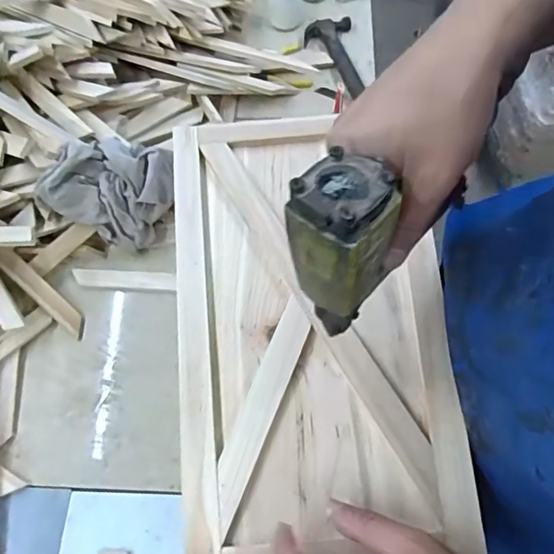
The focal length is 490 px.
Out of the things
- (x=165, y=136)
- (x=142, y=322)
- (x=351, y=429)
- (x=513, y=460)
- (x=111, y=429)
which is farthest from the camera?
(x=165, y=136)

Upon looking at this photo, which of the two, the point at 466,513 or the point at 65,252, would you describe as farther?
the point at 65,252

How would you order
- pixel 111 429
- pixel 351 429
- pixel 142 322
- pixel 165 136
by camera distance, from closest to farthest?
1. pixel 351 429
2. pixel 111 429
3. pixel 142 322
4. pixel 165 136

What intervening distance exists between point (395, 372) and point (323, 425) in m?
0.077

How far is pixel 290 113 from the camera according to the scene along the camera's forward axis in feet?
2.820

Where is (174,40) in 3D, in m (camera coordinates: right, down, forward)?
(-0.172, -0.400, 0.819)

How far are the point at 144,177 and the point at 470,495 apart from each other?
1.857 ft

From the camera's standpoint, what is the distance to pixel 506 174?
1.478m

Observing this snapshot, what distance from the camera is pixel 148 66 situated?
827mm

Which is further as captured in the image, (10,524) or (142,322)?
(142,322)

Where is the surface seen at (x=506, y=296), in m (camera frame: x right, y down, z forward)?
(0.147, 0.012, 0.310)

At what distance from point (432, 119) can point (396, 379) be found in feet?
0.756

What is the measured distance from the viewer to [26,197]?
670 mm

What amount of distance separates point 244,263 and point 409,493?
240 millimetres

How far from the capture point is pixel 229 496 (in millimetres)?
363

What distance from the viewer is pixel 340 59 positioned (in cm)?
87.6

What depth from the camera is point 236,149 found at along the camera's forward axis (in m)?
0.515

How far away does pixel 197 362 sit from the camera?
0.407 meters

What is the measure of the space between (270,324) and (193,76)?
56.0 cm

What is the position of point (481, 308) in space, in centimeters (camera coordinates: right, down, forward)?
(14.0, 2.1, 33.2)

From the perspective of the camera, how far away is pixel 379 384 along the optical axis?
1.295ft

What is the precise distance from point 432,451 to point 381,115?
250 millimetres
